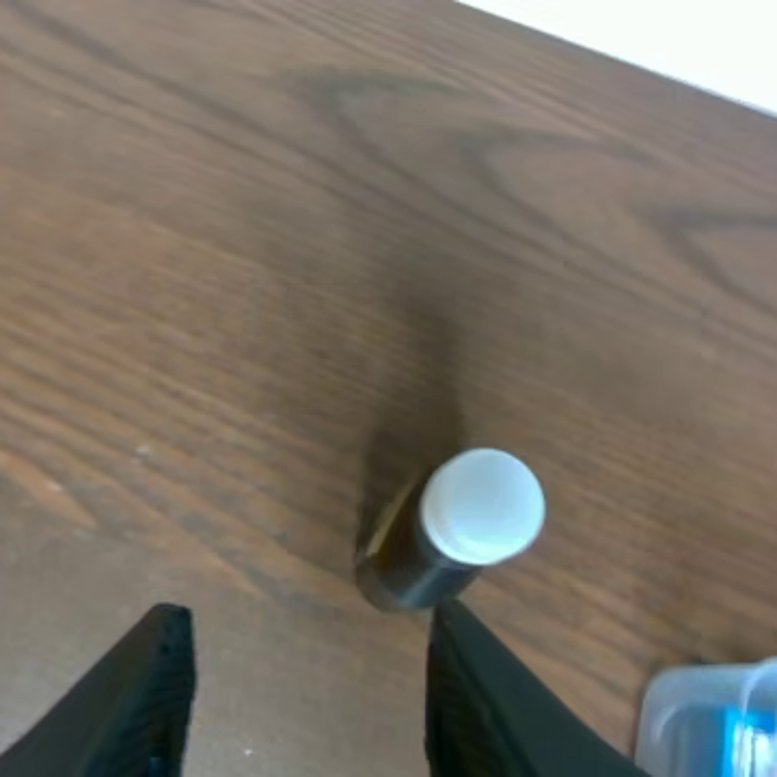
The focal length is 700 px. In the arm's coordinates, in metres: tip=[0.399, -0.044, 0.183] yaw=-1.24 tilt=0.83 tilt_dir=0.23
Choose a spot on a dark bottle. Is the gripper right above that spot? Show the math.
Dark bottle: at (462, 519)
Where the gripper would land: (232, 654)
Gap right in the image ≈ 0.056 m
Gap up in the image ≈ 0.033 m
Image right, in the arm's axes = (cos(yaw), sin(yaw)) = (cos(-1.24), sin(-1.24)) = (0.325, -0.946)
Image up, in the arm's axes = (-sin(yaw), cos(yaw)) = (0.946, 0.325)
Move = gap right × image right + gap up × image up = 0.056 × (0.325, -0.946) + 0.033 × (0.946, 0.325) = (0.049, -0.042) m
New position = tip + move = (0.399, -0.044) + (0.049, -0.042) = (0.448, -0.086) m
Distance to move = √(0.049² + (-0.042)²) = 0.065 m
Lined up (within 0.02 m)? 0.065 ≥ 0.02, so no
